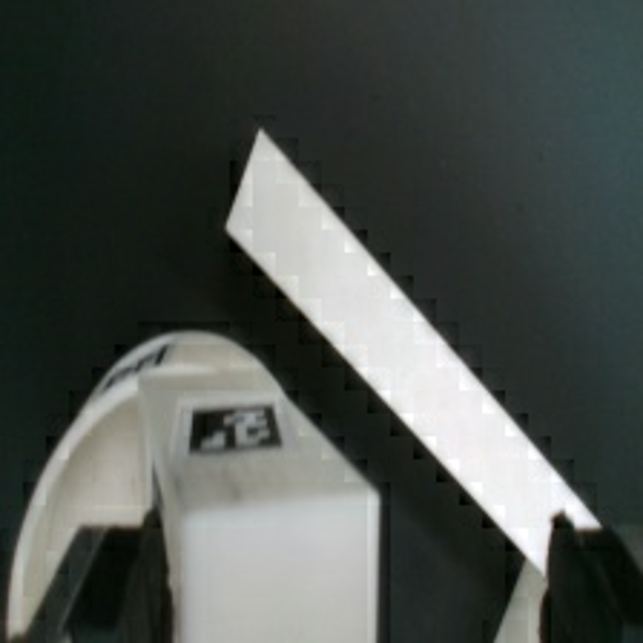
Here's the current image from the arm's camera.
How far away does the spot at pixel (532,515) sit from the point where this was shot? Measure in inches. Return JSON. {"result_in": 6.5}
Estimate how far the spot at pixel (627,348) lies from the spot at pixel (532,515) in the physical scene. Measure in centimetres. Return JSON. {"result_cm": 7.5}
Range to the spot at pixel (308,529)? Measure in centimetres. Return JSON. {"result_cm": 8.2}
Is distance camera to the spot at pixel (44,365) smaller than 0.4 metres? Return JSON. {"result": true}
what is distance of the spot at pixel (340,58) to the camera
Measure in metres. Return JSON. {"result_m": 0.168}
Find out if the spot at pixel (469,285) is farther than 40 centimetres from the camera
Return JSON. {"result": false}
